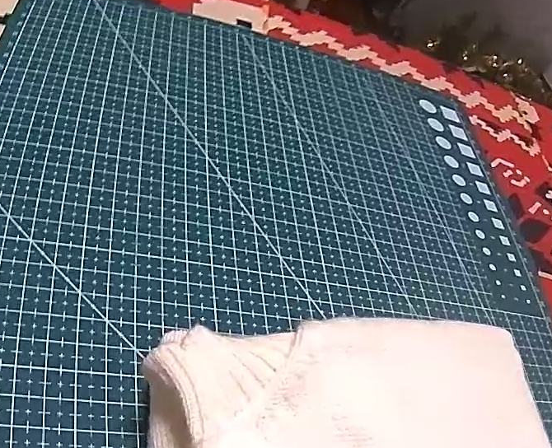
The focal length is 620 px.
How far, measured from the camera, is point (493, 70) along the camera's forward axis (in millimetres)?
1499

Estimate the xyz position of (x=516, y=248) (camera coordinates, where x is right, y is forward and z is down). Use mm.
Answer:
(137, 333, 11)

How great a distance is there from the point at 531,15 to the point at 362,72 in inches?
56.79

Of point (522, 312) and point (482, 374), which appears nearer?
point (482, 374)

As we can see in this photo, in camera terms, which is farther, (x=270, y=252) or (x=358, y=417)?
(x=270, y=252)

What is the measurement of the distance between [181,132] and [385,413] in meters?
0.171

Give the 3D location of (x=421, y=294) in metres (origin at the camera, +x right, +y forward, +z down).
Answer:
(0.067, 0.275, 0.032)

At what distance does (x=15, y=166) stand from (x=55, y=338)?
0.080 meters

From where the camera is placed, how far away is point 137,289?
8.55 inches

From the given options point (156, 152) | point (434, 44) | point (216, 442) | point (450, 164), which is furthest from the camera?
point (434, 44)

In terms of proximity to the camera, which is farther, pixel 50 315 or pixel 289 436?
pixel 50 315

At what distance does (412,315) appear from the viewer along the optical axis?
26.4cm

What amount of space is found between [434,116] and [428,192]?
8.7cm

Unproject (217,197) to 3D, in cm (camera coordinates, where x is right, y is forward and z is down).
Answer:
(-2.5, 26.4, -1.2)

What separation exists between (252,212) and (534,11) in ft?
5.261

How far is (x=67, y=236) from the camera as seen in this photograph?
0.723ft

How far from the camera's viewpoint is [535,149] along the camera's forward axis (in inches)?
17.43

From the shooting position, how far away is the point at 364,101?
14.56 inches

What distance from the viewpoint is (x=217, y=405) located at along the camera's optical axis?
0.479 ft

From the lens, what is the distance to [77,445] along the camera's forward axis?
0.170 meters

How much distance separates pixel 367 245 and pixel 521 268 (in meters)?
0.103

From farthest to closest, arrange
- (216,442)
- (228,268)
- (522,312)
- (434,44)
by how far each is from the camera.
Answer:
(434,44), (522,312), (228,268), (216,442)

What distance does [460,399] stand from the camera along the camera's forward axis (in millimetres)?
182
